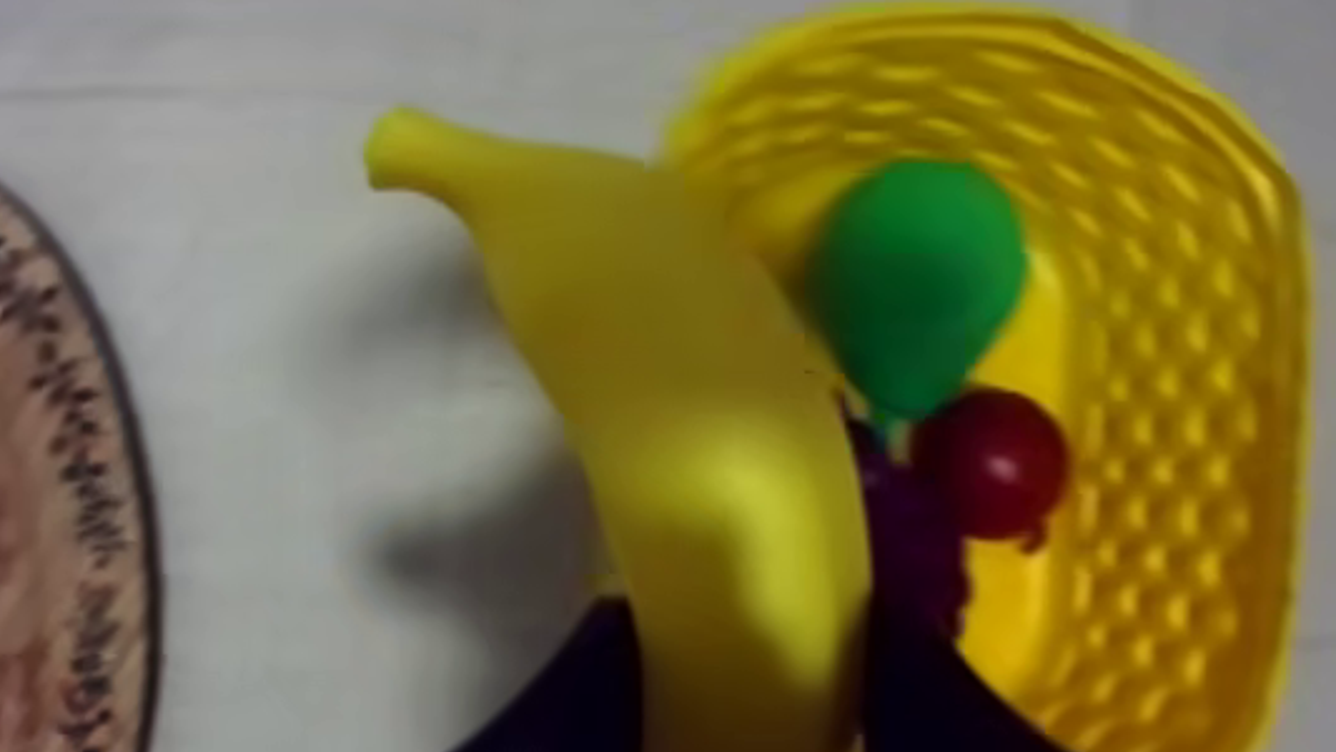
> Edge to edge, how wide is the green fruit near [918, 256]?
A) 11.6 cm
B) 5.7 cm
B
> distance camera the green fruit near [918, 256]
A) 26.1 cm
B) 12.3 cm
A
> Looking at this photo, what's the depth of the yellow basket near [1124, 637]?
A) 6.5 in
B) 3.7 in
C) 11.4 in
C
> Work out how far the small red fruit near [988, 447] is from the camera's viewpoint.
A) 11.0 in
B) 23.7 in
A
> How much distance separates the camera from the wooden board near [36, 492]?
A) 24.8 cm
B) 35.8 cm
A
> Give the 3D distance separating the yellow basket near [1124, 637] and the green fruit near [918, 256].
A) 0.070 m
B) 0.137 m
B
